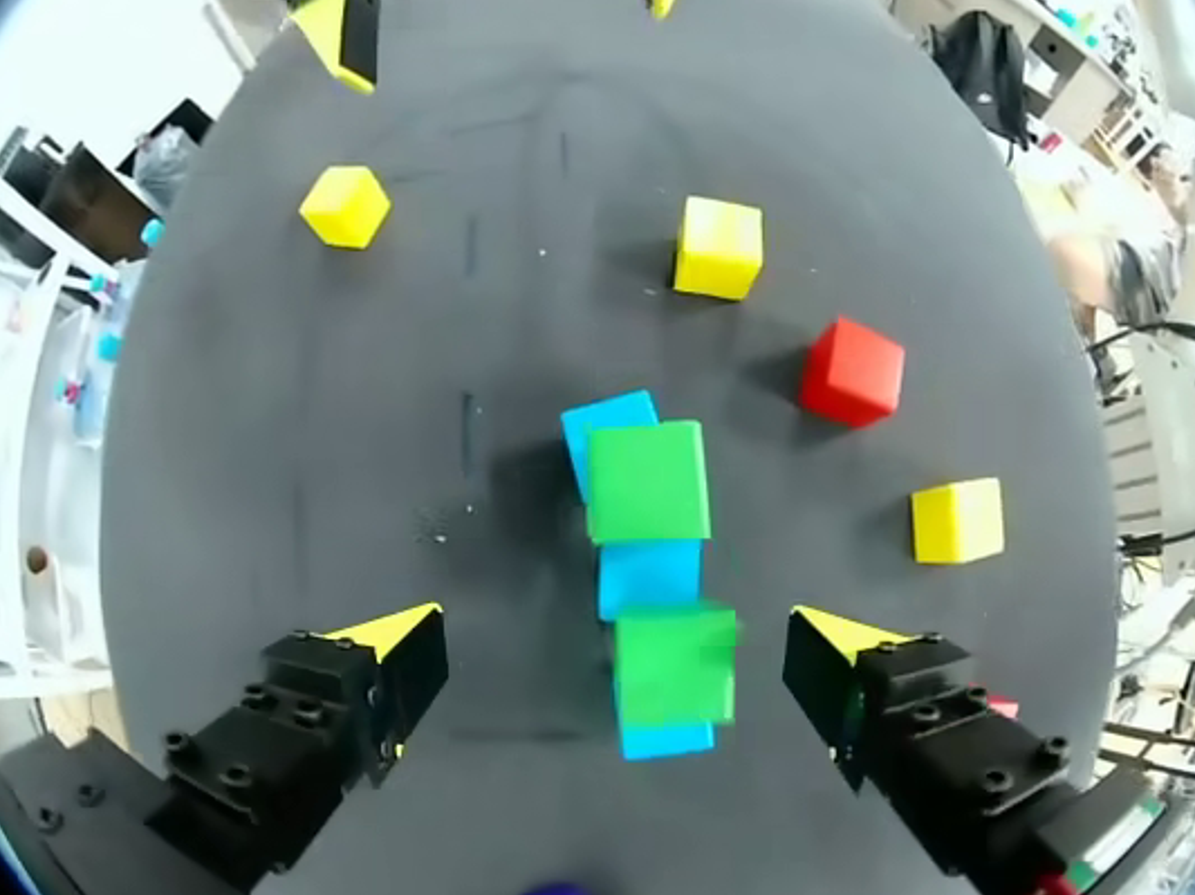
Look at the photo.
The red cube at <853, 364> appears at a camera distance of 16 centimeters.
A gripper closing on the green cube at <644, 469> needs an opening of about 3 centimeters.
